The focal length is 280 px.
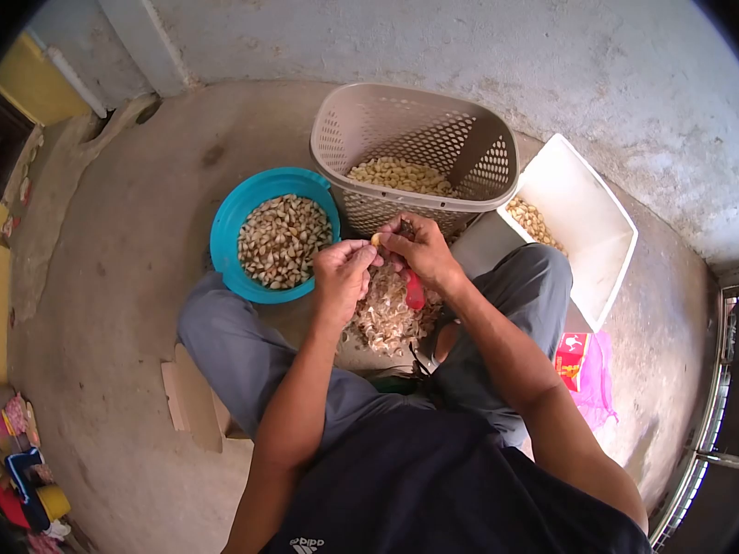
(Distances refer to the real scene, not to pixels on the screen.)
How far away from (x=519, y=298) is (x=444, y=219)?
27.1cm

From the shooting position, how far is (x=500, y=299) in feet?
1.496

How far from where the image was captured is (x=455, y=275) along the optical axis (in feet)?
1.238

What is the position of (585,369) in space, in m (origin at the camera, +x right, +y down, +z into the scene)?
(0.666, 0.275, 0.649)

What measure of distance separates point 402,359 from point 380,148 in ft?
2.191

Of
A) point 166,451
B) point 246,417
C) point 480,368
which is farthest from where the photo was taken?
point 166,451

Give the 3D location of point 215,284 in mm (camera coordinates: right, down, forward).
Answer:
(-400, 14, 659)

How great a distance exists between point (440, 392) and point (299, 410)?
0.235 meters

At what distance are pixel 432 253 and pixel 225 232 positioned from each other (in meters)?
0.667

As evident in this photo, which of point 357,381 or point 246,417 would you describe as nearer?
point 246,417

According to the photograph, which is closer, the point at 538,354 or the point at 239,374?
the point at 538,354

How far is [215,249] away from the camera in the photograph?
0.737 m

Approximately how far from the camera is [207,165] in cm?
97.2

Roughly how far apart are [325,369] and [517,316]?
1.026 ft

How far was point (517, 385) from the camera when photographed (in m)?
0.340

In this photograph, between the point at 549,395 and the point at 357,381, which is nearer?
the point at 549,395

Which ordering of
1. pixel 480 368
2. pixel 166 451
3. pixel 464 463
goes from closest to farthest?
1. pixel 464 463
2. pixel 480 368
3. pixel 166 451

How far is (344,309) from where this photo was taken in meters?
0.373

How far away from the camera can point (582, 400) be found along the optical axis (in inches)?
24.33

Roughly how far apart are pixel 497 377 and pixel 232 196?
808 mm

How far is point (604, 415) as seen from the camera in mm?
587

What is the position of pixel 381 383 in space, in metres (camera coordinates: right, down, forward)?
(0.024, 0.220, 0.557)

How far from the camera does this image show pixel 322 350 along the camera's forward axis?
368 millimetres
